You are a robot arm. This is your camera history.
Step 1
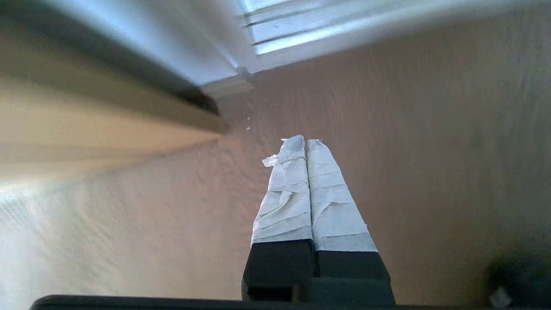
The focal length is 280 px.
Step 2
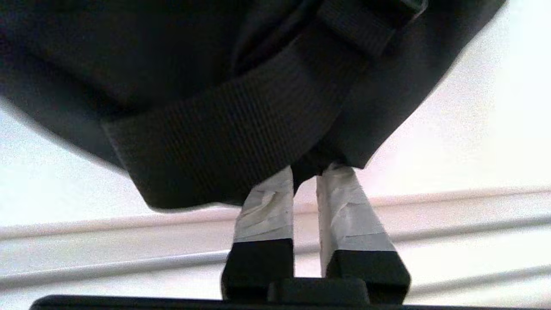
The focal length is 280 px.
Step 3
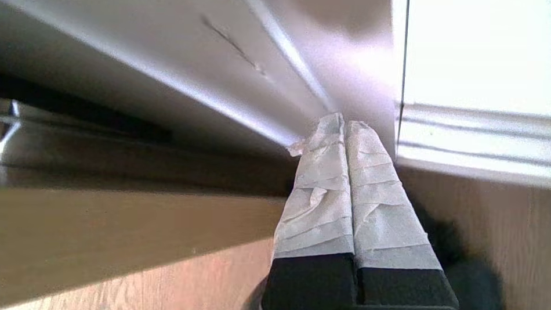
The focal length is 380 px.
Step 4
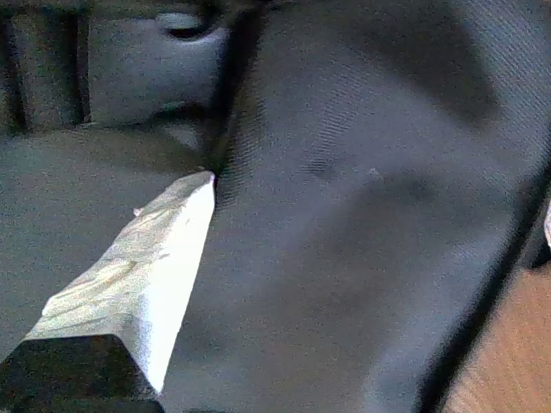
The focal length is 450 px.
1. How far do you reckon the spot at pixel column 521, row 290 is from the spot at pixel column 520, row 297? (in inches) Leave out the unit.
0.2
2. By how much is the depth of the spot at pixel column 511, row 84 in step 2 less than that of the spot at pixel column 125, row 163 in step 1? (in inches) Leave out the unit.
15.3
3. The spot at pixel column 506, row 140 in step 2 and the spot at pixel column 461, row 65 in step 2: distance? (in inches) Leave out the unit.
3.0
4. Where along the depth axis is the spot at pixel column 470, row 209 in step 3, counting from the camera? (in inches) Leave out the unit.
24.6
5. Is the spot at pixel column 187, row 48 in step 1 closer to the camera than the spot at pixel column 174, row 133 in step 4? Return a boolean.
False
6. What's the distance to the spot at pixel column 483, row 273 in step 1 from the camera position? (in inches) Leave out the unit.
22.9
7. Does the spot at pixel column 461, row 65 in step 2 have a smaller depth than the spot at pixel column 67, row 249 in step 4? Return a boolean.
False
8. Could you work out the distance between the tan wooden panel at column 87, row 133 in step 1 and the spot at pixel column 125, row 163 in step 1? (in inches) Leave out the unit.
12.9
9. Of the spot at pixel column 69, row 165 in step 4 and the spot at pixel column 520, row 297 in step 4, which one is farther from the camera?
spot at pixel column 520, row 297 in step 4
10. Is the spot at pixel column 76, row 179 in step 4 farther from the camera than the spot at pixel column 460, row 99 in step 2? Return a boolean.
False
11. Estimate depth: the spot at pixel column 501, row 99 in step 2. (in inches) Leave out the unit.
9.2
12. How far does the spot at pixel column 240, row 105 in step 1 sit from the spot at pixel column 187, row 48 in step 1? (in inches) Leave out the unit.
8.9
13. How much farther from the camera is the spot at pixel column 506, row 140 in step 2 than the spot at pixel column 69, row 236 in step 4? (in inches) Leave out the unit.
2.4
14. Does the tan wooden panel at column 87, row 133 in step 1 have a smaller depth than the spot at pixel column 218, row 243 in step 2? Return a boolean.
False
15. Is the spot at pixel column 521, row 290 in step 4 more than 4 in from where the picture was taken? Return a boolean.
True
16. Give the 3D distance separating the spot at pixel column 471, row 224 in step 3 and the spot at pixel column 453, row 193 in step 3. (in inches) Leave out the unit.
2.3
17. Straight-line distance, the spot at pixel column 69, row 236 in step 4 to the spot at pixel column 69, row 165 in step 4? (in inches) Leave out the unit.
1.1
